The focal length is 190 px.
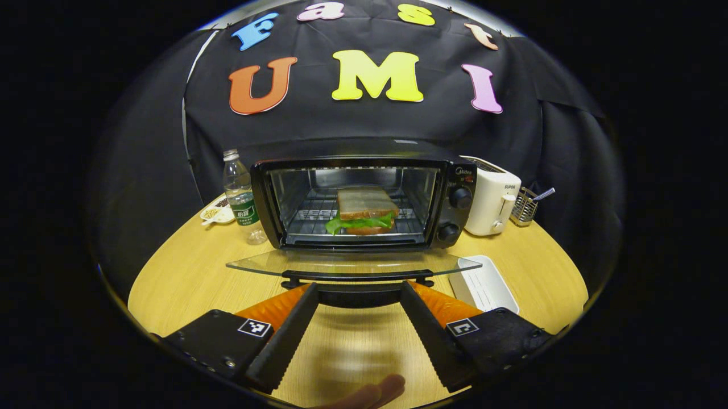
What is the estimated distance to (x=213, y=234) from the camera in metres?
0.347

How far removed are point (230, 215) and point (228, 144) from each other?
1.325ft

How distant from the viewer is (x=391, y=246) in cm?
28.5

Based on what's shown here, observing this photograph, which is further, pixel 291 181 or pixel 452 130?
pixel 452 130

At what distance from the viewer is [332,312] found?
205mm

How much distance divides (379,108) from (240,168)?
537 mm

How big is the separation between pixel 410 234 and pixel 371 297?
18.0 centimetres

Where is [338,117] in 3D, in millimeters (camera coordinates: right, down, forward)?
(-88, -382, 590)

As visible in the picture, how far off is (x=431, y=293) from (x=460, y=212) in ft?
0.566

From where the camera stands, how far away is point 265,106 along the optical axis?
523 millimetres

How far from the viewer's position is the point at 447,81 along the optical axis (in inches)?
18.97

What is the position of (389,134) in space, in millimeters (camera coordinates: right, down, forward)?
(102, -312, 625)

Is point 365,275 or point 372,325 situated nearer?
point 365,275

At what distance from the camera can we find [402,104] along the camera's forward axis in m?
0.563

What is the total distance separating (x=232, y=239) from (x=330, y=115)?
1.847 feet

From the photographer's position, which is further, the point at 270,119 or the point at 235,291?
the point at 270,119

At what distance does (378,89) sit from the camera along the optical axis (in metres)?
0.538

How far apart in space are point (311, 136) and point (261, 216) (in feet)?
1.585

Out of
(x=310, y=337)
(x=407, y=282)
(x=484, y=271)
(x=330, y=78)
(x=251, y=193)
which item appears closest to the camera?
(x=407, y=282)

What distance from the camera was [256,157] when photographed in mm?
621

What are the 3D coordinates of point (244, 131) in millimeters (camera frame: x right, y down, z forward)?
(-472, -350, 555)

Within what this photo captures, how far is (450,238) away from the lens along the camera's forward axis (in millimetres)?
256

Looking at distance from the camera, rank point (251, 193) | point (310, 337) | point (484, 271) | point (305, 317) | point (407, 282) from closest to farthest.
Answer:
point (305, 317)
point (407, 282)
point (310, 337)
point (484, 271)
point (251, 193)
